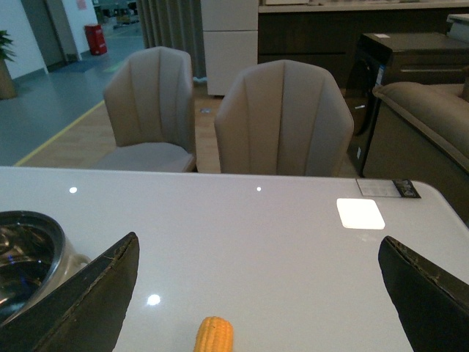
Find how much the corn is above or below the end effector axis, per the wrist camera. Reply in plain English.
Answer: The up/down offset of the corn from the tool axis, in the gripper's own frame, is 281 millimetres down.
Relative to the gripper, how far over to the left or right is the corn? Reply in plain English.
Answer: The arm's lateral step to align the jaws with the corn is 32 millimetres left.
